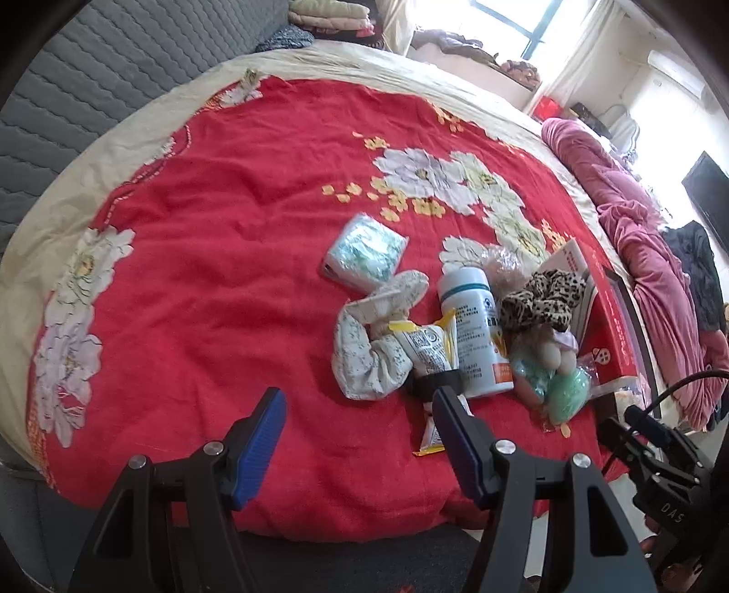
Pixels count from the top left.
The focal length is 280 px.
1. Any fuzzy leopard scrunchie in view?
Yes.
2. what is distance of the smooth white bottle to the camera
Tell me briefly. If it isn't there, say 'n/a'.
The smooth white bottle appears at a camera distance of 208 millimeters.
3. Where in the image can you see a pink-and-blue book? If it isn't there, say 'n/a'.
n/a
